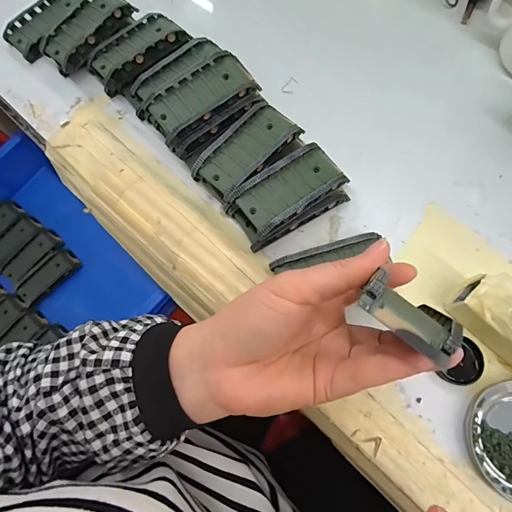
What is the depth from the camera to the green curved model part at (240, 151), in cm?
31.0
